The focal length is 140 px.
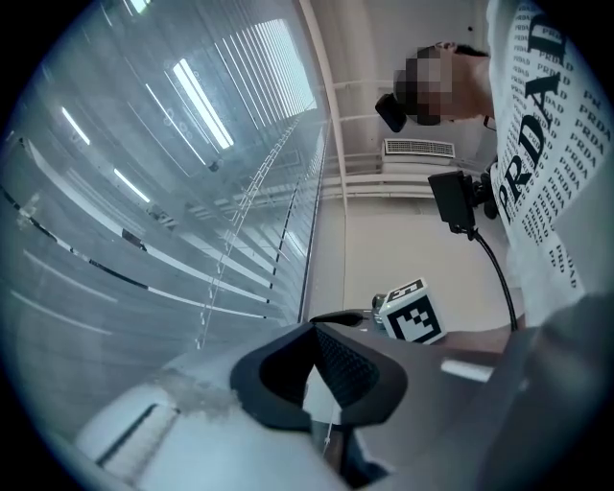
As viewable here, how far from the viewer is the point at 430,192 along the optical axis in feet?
4.460

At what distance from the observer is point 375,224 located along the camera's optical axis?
5.552ft

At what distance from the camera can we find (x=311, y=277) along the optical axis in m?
0.268

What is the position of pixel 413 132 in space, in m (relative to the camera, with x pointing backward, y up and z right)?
(-1.198, 1.317, 1.222)

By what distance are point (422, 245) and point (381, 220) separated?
23.11 inches

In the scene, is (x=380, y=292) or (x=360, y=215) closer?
(x=380, y=292)

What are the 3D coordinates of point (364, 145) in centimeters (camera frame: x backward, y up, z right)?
(-148.5, 122.4, 67.2)

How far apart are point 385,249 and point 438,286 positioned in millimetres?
700

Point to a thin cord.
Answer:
[328, 431]

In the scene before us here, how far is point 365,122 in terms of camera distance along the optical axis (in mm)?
1249

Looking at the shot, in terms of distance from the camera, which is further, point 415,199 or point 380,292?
point 415,199

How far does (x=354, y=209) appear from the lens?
6.156 feet

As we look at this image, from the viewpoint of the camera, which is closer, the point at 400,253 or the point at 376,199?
the point at 400,253

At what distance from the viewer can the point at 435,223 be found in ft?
4.841

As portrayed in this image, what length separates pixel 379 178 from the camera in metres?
1.439

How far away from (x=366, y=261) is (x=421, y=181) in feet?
3.743

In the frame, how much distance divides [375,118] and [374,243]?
4.636ft

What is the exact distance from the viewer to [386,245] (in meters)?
1.533
